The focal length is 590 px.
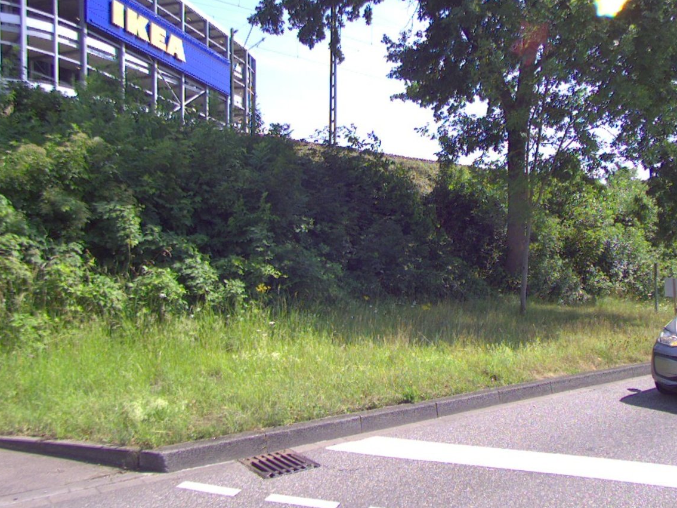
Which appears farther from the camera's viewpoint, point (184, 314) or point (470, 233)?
point (470, 233)

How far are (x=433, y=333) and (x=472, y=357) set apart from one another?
221cm

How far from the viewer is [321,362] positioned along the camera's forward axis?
7.80m

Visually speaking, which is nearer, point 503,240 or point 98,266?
point 98,266

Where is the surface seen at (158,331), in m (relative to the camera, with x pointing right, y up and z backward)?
(-2.53, -1.05, -8.34)

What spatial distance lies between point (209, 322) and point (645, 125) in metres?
10.1

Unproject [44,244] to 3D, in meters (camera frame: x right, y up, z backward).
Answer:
(-4.35, 0.14, -8.86)

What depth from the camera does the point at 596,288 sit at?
20.3 meters

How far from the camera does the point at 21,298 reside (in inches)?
301

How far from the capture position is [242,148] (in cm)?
1317

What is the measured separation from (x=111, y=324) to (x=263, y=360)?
247cm

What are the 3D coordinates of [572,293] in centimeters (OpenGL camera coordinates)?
(777, -125, -1945)

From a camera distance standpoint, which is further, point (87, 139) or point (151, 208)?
point (151, 208)

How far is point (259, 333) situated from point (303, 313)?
1745 mm

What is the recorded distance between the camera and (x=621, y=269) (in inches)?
832

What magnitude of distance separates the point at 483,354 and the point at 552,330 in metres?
3.87

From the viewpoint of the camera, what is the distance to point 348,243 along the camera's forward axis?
43.3ft

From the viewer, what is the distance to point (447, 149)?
1960cm

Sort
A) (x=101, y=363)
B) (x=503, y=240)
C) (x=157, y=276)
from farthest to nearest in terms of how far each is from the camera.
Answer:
(x=503, y=240)
(x=157, y=276)
(x=101, y=363)

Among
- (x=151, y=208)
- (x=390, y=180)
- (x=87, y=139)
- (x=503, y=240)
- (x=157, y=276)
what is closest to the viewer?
(x=157, y=276)

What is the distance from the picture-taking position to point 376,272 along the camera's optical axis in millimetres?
14195

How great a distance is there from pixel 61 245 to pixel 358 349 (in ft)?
14.6

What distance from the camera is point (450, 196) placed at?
2257 centimetres
